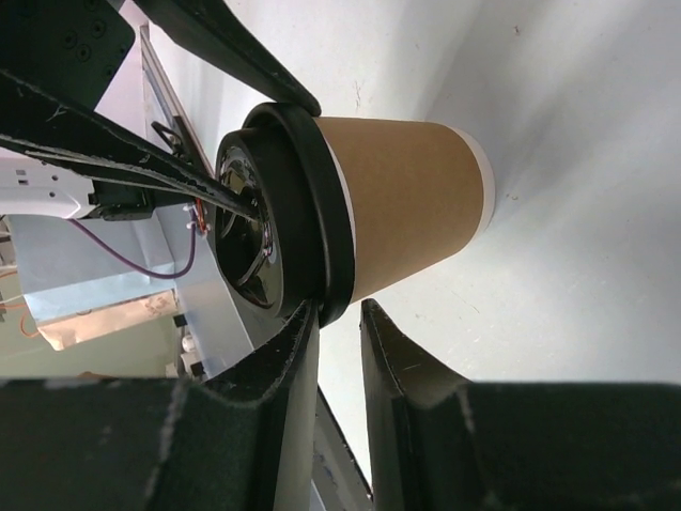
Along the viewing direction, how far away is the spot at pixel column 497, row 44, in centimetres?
about 17.1 cm

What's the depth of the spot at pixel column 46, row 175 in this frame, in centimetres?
about 43.5 cm

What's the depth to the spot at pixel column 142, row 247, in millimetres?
about 871 mm

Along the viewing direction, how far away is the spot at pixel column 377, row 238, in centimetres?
about 13.9 cm

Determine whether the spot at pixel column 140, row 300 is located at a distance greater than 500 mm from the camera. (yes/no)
yes

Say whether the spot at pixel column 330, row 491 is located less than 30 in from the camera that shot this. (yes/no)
yes

